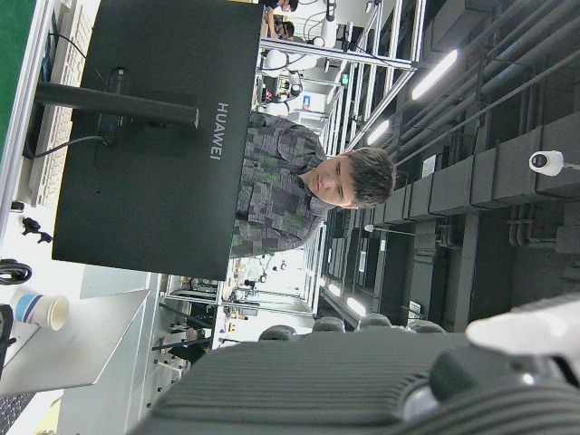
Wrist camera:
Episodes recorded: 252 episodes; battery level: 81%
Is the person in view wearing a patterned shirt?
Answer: Yes, it is patterned.
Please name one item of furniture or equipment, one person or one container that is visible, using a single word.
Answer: Cup
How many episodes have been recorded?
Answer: A total of 252 episodes have been recorded.
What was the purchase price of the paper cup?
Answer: The purchase price of the paper cup cannot be determined from the photo.
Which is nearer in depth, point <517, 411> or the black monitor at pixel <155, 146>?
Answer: Point <517, 411>
